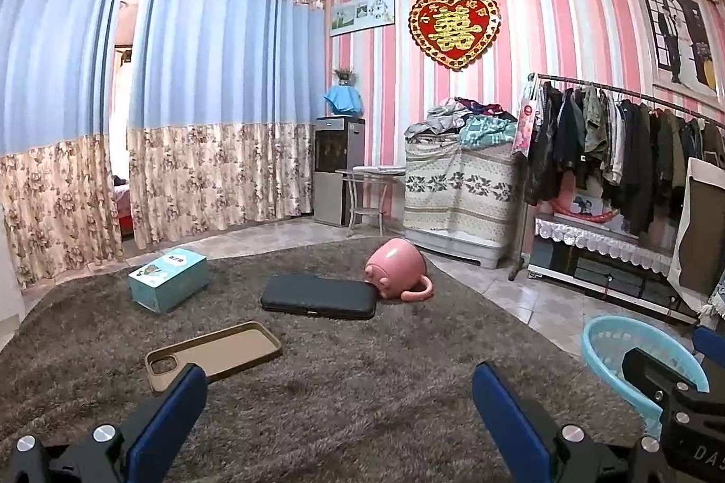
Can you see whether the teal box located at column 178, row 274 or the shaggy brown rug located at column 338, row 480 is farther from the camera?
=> The teal box is deeper.
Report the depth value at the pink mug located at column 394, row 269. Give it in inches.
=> Maybe 17.8in.
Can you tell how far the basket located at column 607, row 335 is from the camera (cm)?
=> The depth is 39.5cm.
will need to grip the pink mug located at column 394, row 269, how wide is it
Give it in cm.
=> Close to 8.2cm.
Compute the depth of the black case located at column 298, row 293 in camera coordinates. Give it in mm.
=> Around 451mm.
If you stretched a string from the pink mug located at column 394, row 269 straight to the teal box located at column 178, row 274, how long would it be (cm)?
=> Best guess: 30.6cm.
